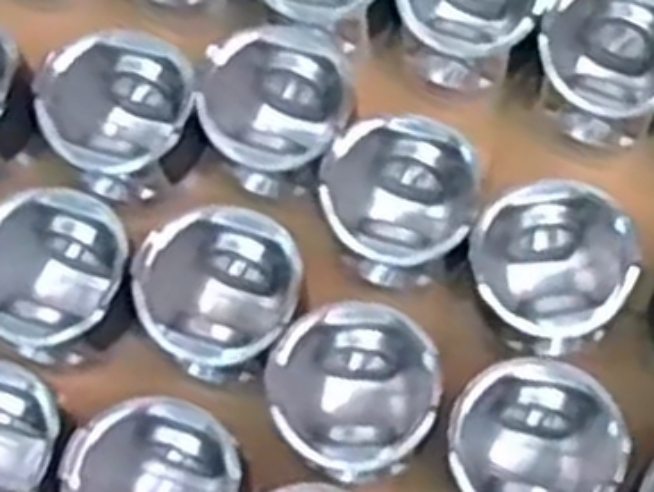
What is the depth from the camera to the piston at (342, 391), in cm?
65.1
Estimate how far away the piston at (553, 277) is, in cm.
66.4
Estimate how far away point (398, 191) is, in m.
0.654
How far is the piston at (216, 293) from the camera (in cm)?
66.5
